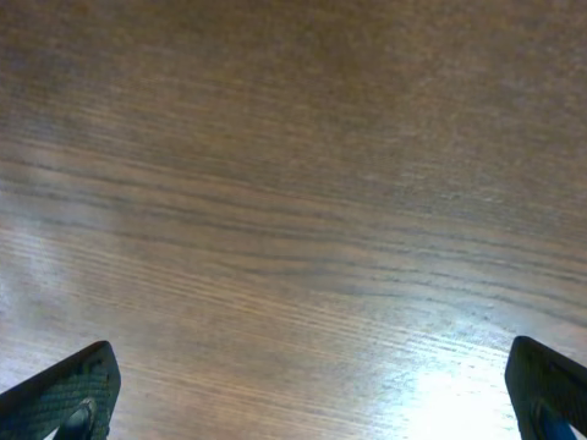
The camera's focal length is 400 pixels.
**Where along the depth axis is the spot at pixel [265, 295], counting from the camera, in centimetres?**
Its depth is about 16.4 cm.

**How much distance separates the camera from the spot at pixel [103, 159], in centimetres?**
Roughly 15.2 cm from the viewpoint.

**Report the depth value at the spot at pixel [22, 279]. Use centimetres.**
I'd estimate 17.0 cm.

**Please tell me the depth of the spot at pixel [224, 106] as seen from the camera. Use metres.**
0.143 m, roughly.

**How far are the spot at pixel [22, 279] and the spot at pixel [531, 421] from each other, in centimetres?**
I'd say 18.7 cm.

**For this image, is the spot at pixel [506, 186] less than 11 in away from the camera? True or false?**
True.

